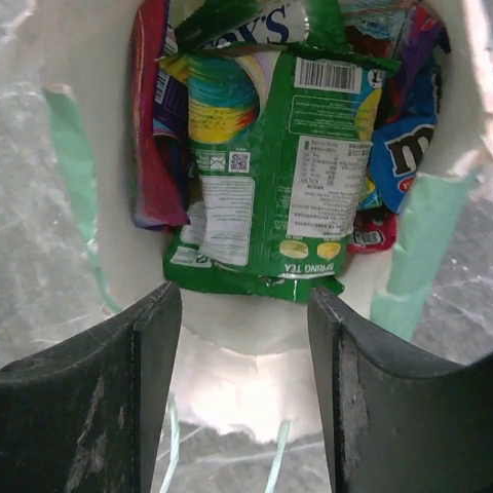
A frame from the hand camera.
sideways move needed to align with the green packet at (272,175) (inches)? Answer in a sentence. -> In the left-right direction, the green packet at (272,175) is displaced from the claw by 0.4 in right.
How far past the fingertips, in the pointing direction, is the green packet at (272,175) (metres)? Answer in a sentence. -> The fingertips would come level with the green packet at (272,175) after a forward move of 0.099 m.
